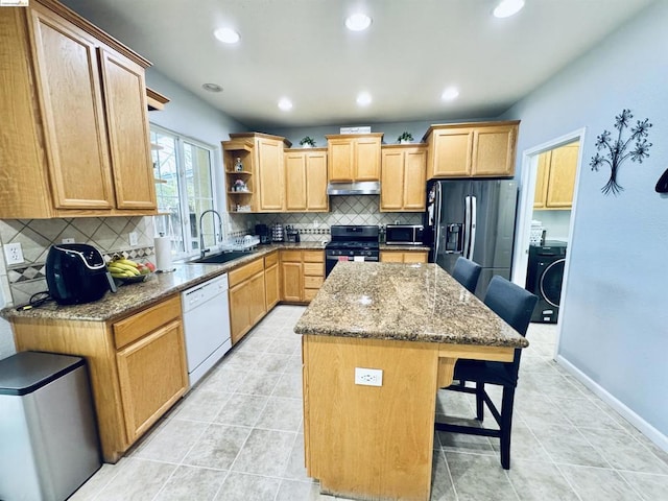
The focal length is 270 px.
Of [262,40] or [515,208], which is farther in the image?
[515,208]

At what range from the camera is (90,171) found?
157 cm

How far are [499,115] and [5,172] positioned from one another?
15.6 ft

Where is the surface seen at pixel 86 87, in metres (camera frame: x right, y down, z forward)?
(-1.39, -0.91, 1.53)

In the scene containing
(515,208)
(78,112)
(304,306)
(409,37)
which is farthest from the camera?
(304,306)

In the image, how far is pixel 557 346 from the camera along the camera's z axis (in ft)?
8.23

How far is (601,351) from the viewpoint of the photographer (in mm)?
2035

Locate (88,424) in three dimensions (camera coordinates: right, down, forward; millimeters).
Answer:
(-1294, 915, 1442)

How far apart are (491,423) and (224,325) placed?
221cm

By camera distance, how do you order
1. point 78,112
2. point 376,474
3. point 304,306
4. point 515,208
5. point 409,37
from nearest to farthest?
point 376,474 → point 78,112 → point 409,37 → point 515,208 → point 304,306

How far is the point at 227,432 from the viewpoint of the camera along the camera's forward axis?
68.0 inches

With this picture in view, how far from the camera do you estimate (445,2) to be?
1684 millimetres

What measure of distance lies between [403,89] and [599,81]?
1.58 meters

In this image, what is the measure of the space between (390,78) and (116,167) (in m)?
2.43

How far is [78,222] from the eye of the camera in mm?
1813

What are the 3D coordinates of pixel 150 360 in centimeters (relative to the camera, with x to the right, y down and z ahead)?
(-112, 67, 167)

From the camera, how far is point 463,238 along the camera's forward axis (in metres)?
3.33

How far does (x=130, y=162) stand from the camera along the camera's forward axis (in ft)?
6.01

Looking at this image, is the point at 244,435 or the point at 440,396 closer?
the point at 244,435

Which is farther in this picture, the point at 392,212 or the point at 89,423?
the point at 392,212

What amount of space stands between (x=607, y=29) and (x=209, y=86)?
3.32 metres

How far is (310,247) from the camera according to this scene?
12.6 ft

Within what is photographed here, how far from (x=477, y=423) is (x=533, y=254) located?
229cm
